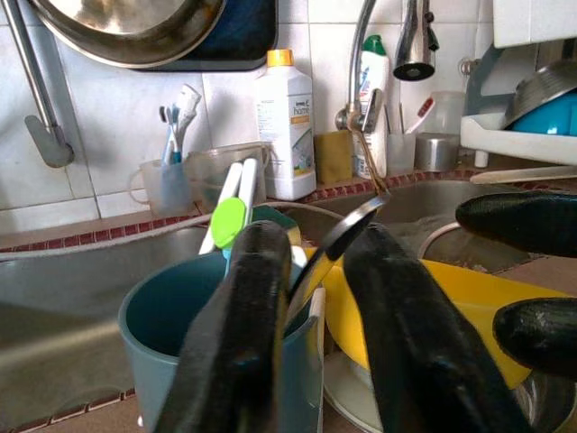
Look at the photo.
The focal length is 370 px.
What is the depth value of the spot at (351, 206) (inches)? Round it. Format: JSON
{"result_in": 26}
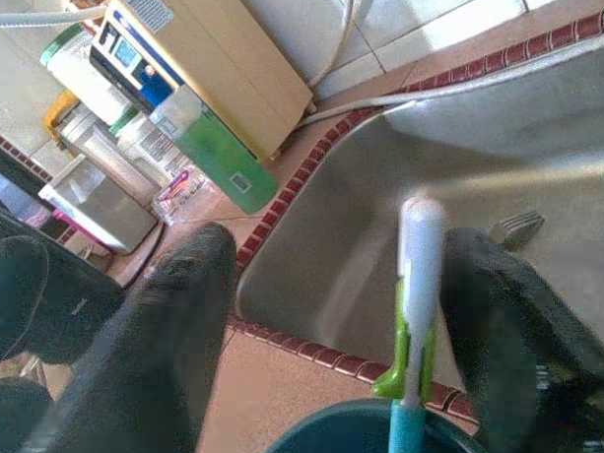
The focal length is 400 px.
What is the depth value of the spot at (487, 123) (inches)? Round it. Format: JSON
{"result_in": 17}
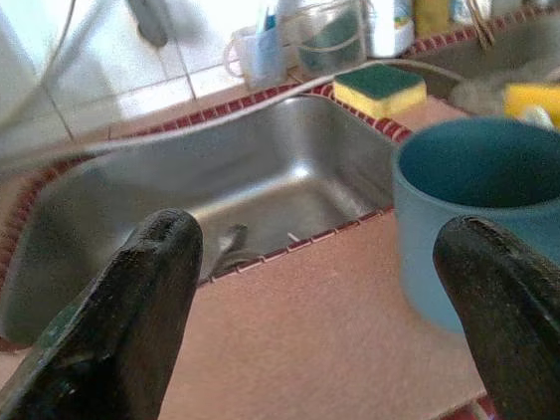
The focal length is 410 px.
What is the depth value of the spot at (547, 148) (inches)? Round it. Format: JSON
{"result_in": 7}
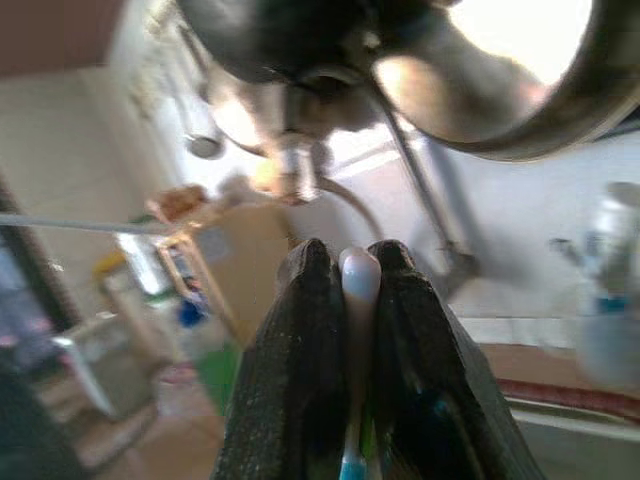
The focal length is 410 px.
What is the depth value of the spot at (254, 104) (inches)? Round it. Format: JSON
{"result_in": 18}
